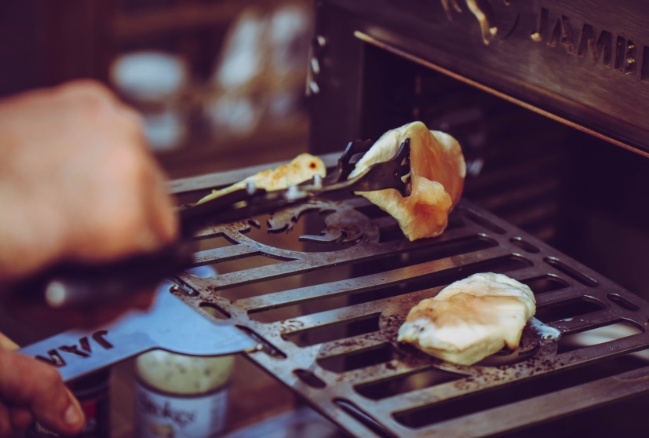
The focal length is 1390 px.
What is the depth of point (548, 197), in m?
1.547
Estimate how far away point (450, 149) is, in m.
1.293
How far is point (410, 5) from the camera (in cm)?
133.3
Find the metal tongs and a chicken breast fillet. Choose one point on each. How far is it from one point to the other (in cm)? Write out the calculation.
Metal tongs: pixel (202, 214), depth ≈ 99.4 cm
Chicken breast fillet: pixel (471, 318), depth ≈ 111.7 cm
Difference in the image plane ≈ 22.1 cm
Depth difference = 111.7 - 99.4 = 12.3 cm
Straight-line distance = √(difference in the image plane² + depth difference²) = √(22.1² + 12.3²) = 25.3 cm
